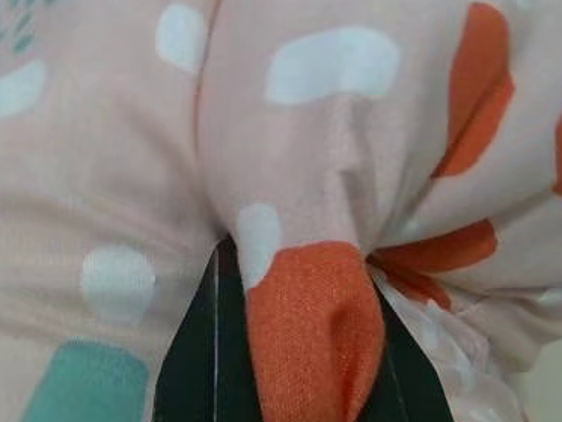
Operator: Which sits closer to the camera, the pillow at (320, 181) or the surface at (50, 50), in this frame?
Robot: The pillow at (320, 181) is closer to the camera.
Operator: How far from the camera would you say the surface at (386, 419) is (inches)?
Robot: Around 2.7 in.
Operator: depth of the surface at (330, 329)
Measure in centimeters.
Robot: Its depth is about 7.2 cm.
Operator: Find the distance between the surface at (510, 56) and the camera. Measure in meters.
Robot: That's 0.113 m.
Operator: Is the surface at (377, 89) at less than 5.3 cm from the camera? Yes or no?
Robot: no
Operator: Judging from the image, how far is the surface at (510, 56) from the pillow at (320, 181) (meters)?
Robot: Just about 0.054 m.
